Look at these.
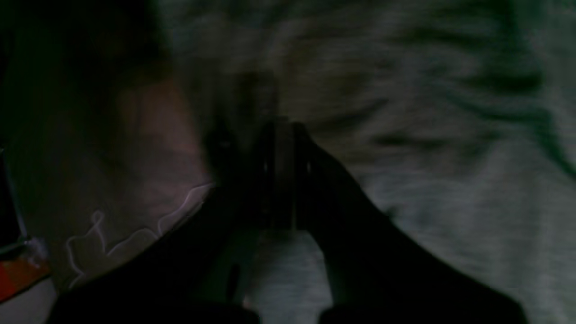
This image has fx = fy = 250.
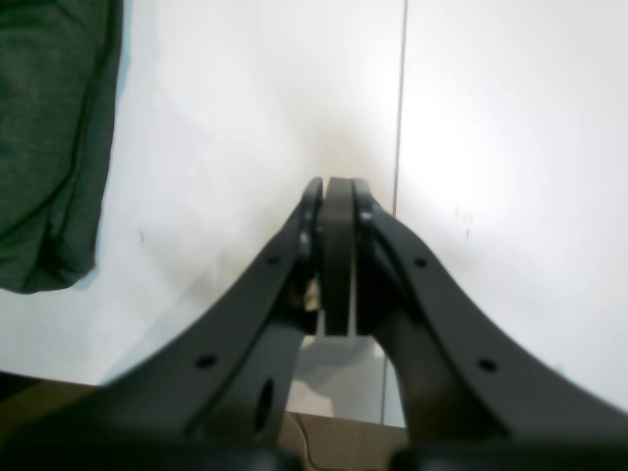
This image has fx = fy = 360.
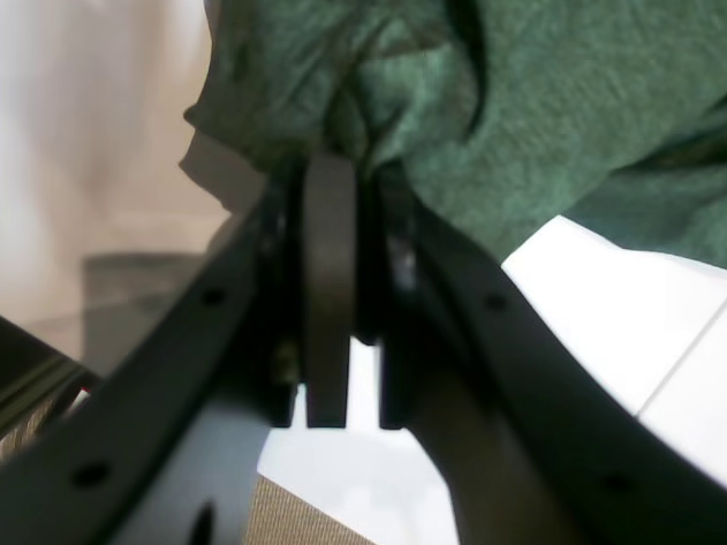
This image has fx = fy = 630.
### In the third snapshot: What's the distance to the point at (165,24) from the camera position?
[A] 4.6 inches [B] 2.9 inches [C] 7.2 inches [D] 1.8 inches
[C]

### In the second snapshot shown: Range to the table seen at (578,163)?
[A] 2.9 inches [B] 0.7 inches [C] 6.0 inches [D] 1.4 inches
[C]

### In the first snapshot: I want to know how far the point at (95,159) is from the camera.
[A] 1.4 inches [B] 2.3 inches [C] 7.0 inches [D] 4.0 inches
[C]

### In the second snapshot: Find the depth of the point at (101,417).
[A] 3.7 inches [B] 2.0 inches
[B]

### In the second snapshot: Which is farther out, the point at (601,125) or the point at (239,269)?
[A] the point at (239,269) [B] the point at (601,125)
[A]

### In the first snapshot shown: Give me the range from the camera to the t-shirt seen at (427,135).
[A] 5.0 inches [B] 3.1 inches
[A]

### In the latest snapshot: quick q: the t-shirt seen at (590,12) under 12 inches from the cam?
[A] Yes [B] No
[A]

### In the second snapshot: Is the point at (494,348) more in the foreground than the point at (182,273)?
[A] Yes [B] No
[A]

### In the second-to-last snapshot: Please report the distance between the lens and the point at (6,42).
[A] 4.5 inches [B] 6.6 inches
[B]

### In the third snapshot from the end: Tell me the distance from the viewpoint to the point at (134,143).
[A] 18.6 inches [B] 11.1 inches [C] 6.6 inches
[C]

